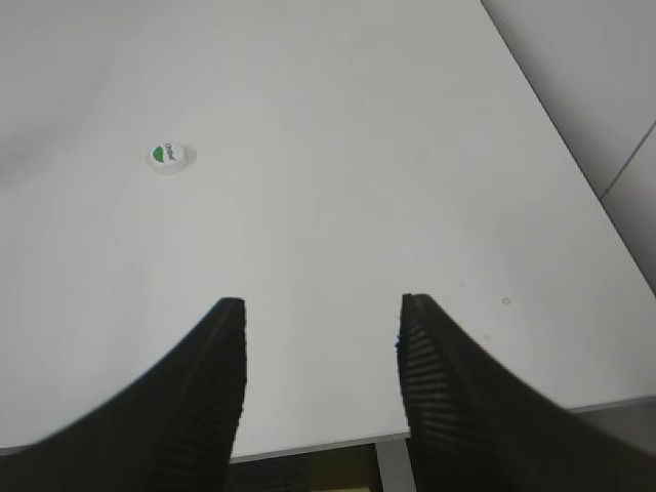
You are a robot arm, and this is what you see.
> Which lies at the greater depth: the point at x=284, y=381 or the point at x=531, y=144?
point at x=531, y=144
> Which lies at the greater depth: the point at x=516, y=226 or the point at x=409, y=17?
point at x=409, y=17
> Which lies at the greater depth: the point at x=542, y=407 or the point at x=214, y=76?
point at x=214, y=76
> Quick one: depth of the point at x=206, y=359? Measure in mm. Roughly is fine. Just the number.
87
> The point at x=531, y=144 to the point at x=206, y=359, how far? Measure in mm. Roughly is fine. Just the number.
458
